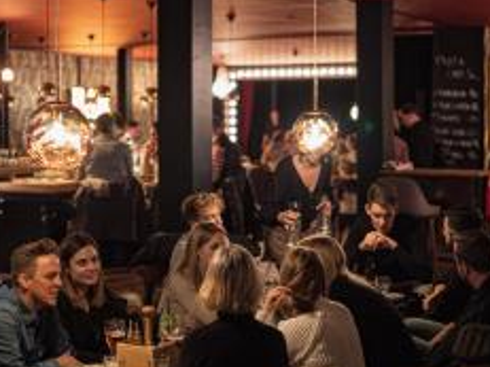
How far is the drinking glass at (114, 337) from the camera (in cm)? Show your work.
Opposite edges: (117, 319), (113, 356)
True size ~ 15.7 cm
Size in pixels = sqrt((117 - 113)**2 + (356 - 319)**2) = 37 px
Focal length ~ 1030 px
Depth = focal length * true size / size in pixels = 1030 * 15.7 / 37 = 437.1 cm
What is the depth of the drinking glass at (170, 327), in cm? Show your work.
Opposite edges: (166, 310), (166, 341)
True size ~ 13.7 cm
Size in pixels = 341 - 310 = 31 px
Depth = focal length * true size / size in pixels = 1030 * 13.7 / 31 = 455.2 cm
